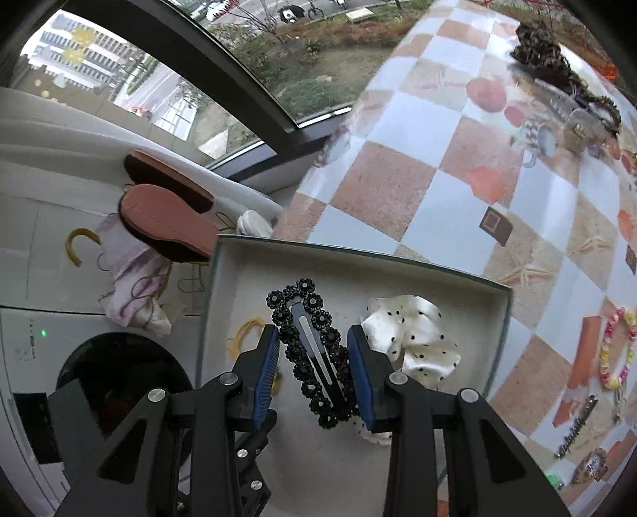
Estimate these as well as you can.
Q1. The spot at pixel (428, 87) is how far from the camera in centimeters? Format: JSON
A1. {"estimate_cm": 16.1}

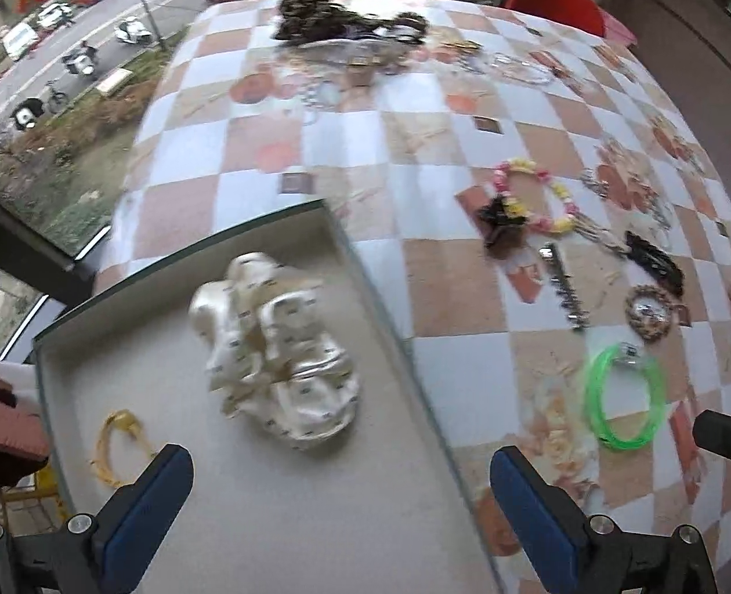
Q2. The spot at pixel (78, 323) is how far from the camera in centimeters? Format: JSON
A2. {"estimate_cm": 17.0}

